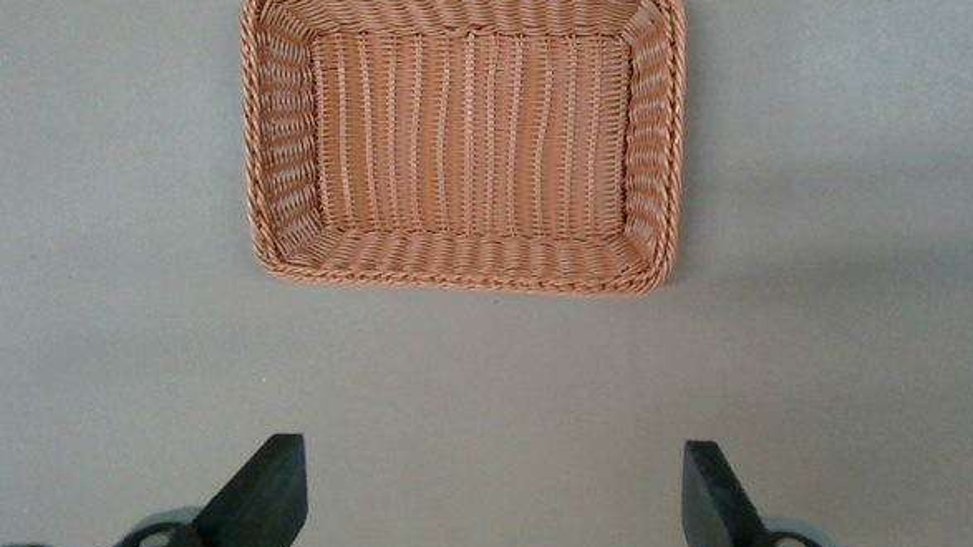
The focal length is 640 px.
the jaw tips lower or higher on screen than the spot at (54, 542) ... higher
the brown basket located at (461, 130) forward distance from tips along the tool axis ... 40.3 centimetres
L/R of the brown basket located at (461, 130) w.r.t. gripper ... left
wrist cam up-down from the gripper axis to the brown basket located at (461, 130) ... 11.6 centimetres up
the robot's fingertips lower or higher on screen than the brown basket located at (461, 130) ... lower
